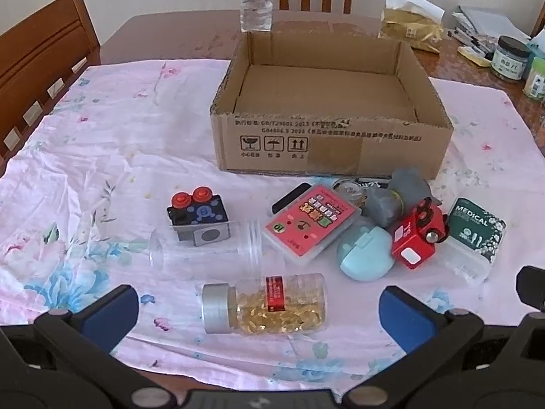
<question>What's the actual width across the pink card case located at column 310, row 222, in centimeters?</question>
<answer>5.5 centimetres.</answer>
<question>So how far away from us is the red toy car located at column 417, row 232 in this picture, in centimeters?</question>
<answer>28.8 centimetres.</answer>
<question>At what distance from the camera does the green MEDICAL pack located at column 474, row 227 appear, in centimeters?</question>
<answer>29.7 centimetres.</answer>
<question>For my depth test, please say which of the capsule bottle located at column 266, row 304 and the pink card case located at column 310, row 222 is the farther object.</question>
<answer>The pink card case.</answer>
